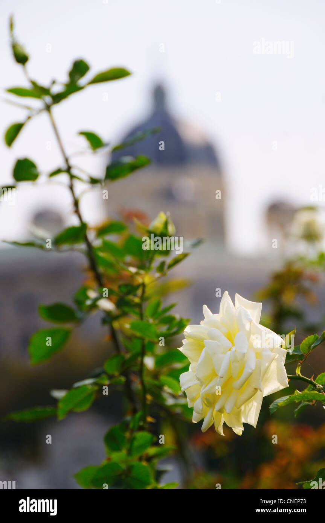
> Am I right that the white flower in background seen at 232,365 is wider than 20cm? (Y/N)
N.
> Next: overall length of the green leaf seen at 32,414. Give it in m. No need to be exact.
0.05m.
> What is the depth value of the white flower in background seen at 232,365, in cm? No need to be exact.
50cm.
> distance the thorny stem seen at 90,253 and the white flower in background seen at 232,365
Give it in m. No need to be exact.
0.25m.
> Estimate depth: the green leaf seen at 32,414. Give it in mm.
676mm.
